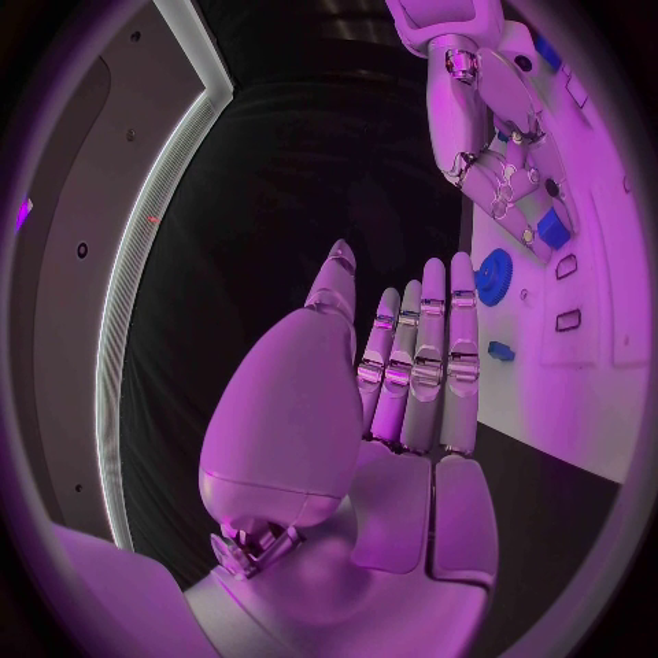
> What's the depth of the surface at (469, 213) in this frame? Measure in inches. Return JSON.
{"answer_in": 11.1}
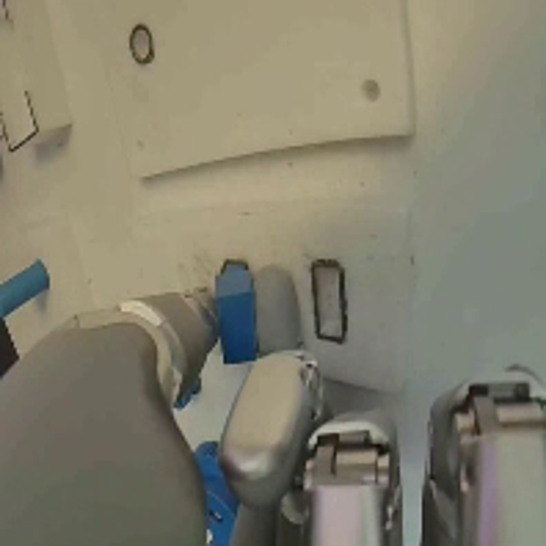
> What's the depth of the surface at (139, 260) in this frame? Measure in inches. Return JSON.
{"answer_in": 7.0}
